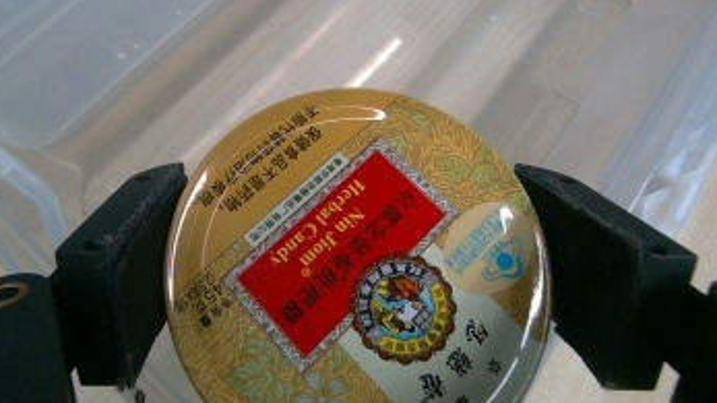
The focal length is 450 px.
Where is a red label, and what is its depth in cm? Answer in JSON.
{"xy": [377, 213], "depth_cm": 7.9}
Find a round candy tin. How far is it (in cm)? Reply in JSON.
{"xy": [358, 265], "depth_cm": 7.6}
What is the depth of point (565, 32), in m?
0.263
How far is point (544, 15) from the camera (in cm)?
26.7
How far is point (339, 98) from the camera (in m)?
0.085
